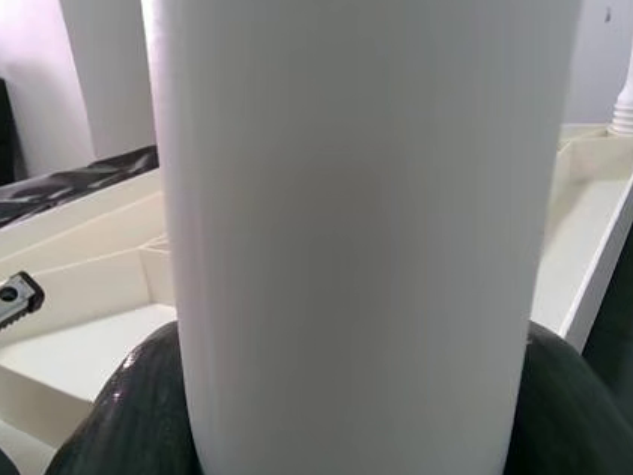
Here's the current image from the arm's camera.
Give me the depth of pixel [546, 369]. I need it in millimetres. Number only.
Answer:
67
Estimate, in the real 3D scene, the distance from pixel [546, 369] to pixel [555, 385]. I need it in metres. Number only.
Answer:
0.003
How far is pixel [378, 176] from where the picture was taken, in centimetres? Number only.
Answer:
5.2
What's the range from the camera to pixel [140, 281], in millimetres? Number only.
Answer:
319
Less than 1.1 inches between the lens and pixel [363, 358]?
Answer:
no
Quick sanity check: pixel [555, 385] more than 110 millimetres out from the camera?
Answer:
no
